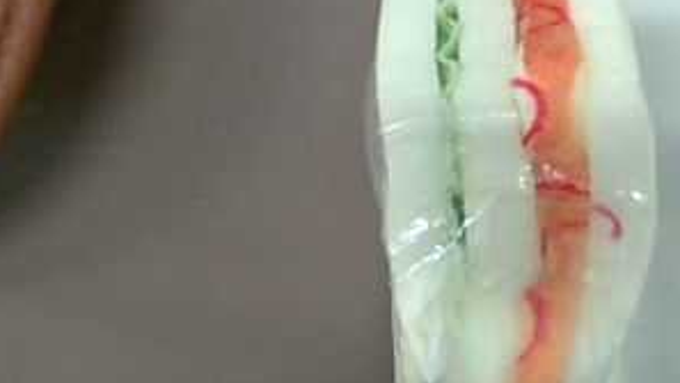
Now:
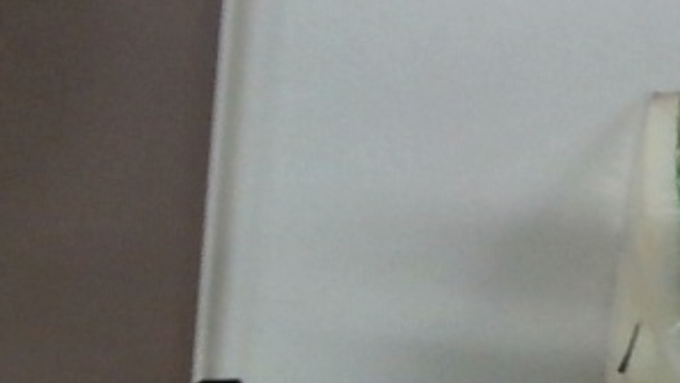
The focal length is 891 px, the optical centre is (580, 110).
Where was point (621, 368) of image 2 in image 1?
moved
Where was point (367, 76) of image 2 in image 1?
hidden
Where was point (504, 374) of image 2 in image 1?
out of view
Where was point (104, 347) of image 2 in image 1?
[312, 317]
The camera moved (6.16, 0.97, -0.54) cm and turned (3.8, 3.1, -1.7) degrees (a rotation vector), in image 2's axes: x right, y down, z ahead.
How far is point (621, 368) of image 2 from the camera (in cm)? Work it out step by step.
Match in image 1: it moved, so can't triangulate
Estimated depth ≈ 32.8 cm
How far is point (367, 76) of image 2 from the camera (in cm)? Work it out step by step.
Match in image 1: hidden, so can't triangulate
Estimated depth ≈ 35.4 cm
